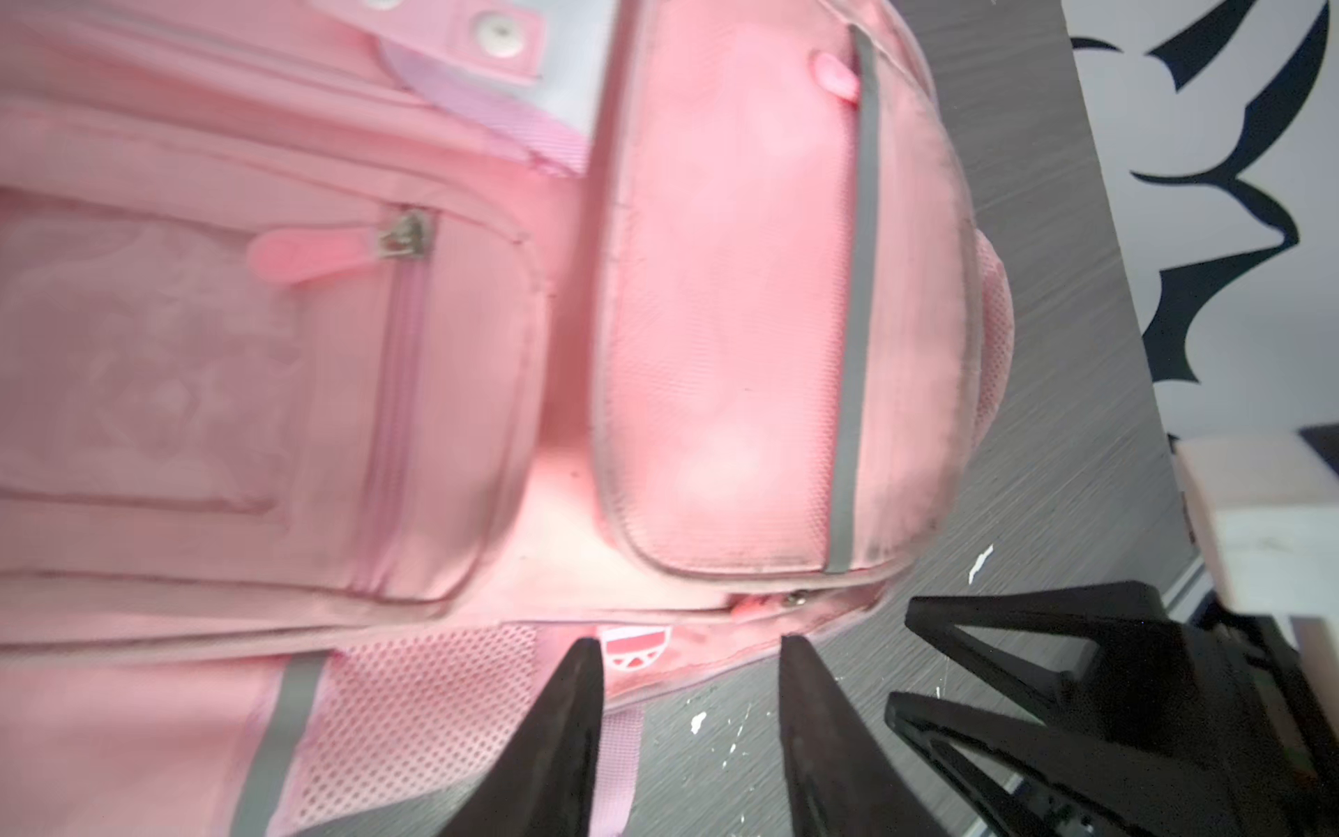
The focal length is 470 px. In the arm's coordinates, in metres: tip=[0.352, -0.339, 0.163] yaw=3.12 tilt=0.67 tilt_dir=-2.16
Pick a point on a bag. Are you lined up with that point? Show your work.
Bag: pixel (495, 347)
Where the gripper would land, going straight down: (603, 588)
Error right in the image ≈ -0.034 m
Error up in the image ≈ 0.066 m
Image right, in the arm's axes = (cos(yaw), sin(yaw)) = (cos(3.12), sin(3.12)) = (-1.000, 0.022)
Image up, in the arm's axes = (-sin(yaw), cos(yaw)) = (-0.022, -1.000)
Move = error right × image right + error up × image up = -0.034 × (-1.000, 0.022) + 0.066 × (-0.022, -1.000) = (0.033, -0.067) m
Goal = tip + move = (0.352, -0.339) + (0.033, -0.067) = (0.385, -0.406) m
Distance to move = √(0.033² + (-0.067)²) = 0.075 m
Lined up (within 0.02 m)? 0.075 ≥ 0.02, so no
